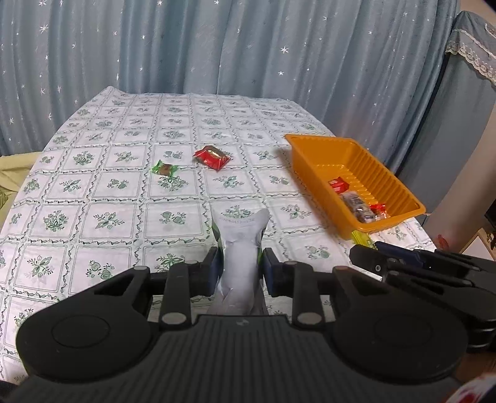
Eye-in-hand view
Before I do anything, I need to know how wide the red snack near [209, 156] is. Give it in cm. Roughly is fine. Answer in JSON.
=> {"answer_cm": 5}
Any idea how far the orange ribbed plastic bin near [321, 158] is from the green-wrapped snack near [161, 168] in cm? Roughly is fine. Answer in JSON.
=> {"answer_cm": 36}
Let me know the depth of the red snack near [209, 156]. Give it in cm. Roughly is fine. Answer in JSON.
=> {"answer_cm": 44}
